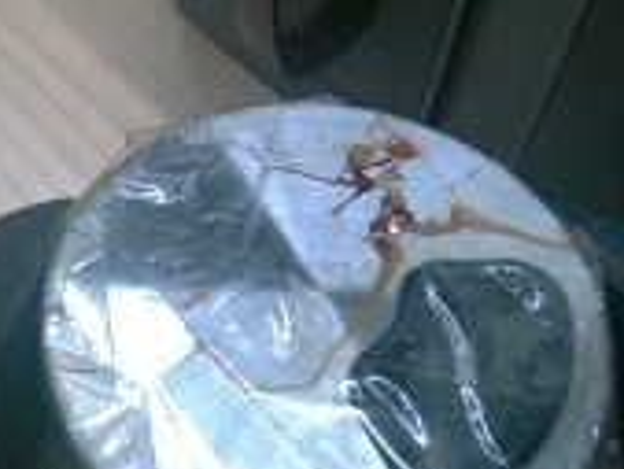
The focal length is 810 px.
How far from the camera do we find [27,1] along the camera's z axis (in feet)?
1.042

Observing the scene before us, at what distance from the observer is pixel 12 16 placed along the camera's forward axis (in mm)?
312

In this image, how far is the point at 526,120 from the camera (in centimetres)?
18.7

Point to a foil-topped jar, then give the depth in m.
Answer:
[330,330], 0.075 m

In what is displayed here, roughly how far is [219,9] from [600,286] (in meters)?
0.227

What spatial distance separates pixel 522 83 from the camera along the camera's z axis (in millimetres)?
182

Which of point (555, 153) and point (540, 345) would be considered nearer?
point (540, 345)

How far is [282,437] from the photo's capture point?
0.225 feet

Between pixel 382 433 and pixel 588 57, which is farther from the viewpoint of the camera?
pixel 588 57

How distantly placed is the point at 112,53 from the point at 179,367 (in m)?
0.253

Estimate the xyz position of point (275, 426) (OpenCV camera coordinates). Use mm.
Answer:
(-3, 16, 69)

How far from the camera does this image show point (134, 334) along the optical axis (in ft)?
0.242

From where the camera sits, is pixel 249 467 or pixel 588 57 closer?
pixel 249 467

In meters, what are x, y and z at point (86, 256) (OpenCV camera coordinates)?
(-0.022, 0.002, 0.078)

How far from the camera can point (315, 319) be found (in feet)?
0.247

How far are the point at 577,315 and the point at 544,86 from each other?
0.349 ft

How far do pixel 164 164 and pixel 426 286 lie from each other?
30 mm

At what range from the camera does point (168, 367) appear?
0.072 m
